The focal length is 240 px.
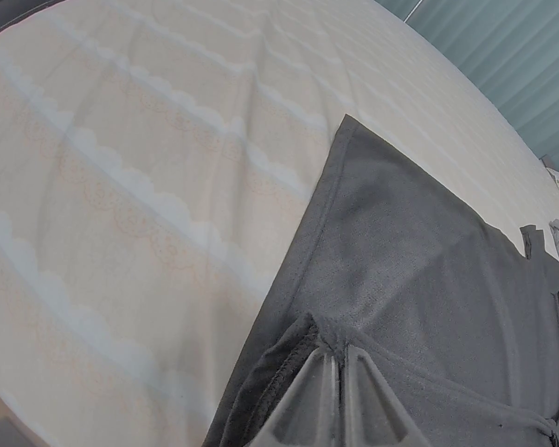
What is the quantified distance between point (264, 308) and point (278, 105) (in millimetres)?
178

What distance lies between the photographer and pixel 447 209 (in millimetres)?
224

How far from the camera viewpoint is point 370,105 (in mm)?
276

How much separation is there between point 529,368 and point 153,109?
0.483 metres

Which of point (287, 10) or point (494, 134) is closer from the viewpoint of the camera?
point (287, 10)

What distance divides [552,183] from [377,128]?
4.465ft

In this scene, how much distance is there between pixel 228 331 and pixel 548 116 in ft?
6.326

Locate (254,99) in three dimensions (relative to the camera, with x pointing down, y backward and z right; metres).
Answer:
(-0.112, -0.210, -0.026)

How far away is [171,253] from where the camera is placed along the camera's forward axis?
134mm

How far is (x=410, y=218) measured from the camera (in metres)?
0.199

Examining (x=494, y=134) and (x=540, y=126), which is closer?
(x=494, y=134)

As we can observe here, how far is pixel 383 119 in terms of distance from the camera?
273 mm

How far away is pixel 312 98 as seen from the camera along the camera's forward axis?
0.787ft

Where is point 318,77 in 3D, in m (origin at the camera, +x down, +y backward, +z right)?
(-0.179, -0.264, 0.040)

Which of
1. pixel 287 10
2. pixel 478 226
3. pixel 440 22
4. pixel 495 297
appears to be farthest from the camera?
pixel 440 22

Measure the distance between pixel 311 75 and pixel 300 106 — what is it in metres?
0.071

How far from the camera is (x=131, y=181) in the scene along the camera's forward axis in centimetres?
14.3

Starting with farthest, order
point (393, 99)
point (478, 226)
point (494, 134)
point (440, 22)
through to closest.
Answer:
point (440, 22) > point (494, 134) > point (393, 99) > point (478, 226)

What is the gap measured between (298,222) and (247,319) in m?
0.074

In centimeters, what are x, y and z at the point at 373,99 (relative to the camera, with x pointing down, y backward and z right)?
(-17.0, -28.6, 12.0)

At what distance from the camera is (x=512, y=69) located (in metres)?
0.793

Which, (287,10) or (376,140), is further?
(287,10)

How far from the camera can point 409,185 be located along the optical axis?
218 millimetres
